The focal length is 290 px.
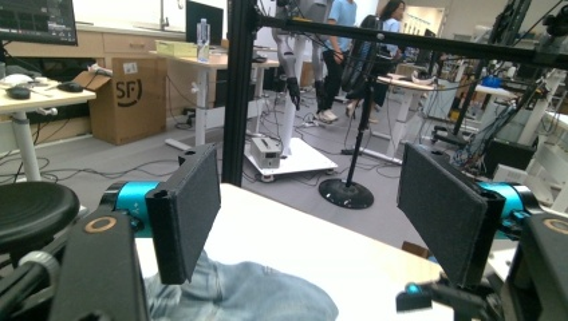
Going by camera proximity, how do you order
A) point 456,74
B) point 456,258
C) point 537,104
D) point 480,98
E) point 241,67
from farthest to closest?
point 456,74 > point 480,98 > point 537,104 > point 241,67 > point 456,258

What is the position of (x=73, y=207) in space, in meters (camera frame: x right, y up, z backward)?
(-0.620, -0.145, -0.850)

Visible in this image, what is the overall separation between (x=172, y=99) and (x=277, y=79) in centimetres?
189.4

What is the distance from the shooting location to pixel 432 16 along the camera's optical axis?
5043 millimetres

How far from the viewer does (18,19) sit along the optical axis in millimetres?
1186

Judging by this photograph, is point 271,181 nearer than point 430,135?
Yes

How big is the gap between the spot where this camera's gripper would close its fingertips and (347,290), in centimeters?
36.2

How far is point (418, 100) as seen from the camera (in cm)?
280.6

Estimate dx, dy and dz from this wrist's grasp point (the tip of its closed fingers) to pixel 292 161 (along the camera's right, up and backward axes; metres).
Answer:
(0.065, -0.010, -2.137)

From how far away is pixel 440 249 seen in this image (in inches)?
3.48

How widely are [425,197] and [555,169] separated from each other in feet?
10.320

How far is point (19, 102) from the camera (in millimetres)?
997

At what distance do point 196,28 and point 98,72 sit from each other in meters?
0.873

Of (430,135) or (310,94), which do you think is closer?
(430,135)

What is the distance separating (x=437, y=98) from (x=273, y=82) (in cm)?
253.2

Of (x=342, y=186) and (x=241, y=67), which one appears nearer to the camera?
(x=241, y=67)

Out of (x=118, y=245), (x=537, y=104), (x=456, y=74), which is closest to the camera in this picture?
(x=118, y=245)

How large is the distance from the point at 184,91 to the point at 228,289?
2.711 meters

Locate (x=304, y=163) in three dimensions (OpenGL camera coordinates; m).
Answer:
(0.169, -0.038, -2.250)

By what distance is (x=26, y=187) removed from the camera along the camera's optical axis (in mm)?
875

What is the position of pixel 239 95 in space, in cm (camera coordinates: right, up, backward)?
(-19.5, 28.2, -129.2)

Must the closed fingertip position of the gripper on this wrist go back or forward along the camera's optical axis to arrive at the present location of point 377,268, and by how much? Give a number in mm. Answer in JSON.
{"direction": "forward", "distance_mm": 355}

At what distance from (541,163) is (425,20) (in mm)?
3603

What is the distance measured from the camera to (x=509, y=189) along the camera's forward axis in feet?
0.257

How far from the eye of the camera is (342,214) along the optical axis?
180.6 centimetres

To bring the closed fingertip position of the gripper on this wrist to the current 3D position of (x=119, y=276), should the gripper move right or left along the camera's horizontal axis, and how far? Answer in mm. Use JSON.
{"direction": "left", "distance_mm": 40}

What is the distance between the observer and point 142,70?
224.0cm
